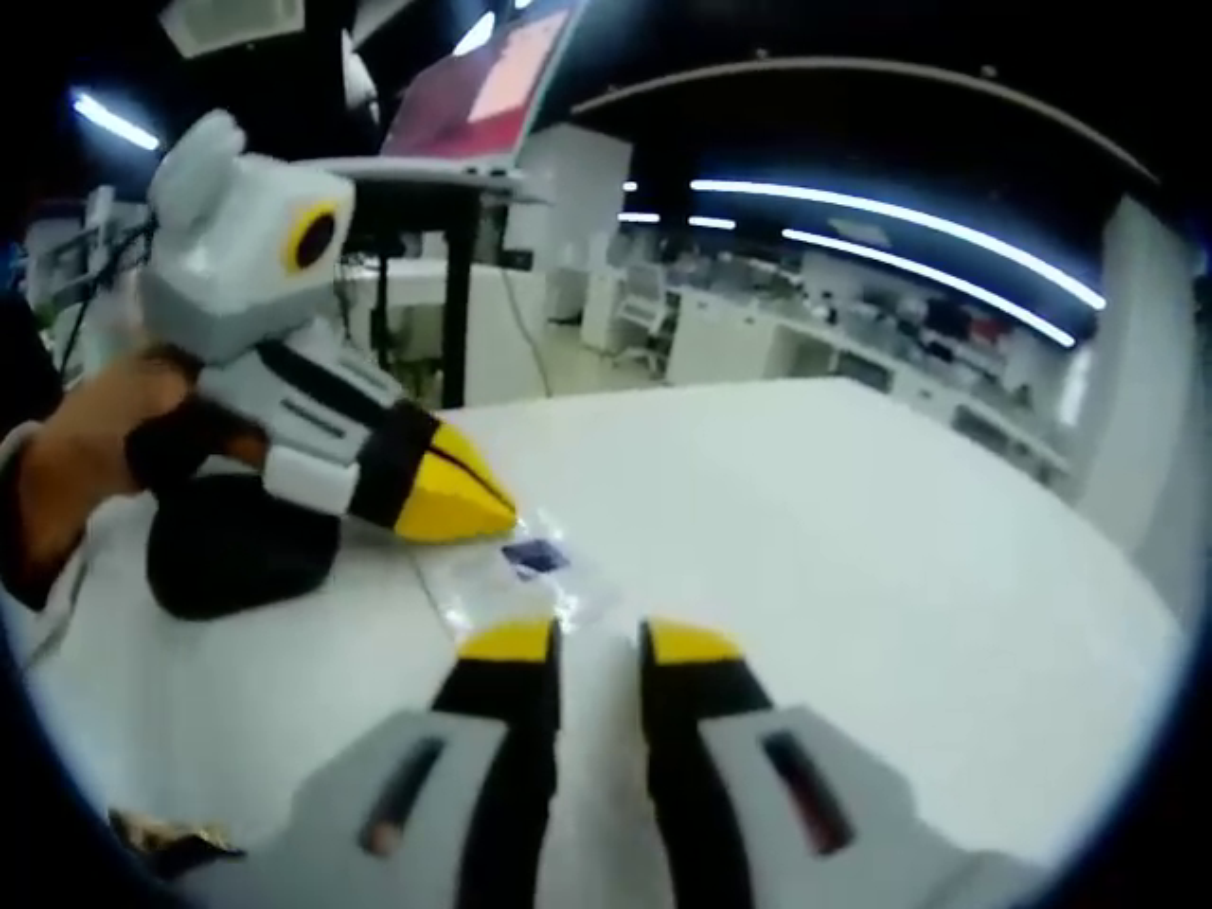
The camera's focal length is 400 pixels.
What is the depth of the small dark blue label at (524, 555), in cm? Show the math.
Actual span ~ 2.6 cm
Edge pixels: (504, 555), (563, 555)
Span in the image = 563 - 504 = 59 px
Depth = focal length * actual span / span in the image = 400 * 2.6 / 59 = 17.6 cm
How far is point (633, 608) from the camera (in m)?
0.147
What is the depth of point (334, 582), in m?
0.125
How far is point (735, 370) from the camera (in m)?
2.425
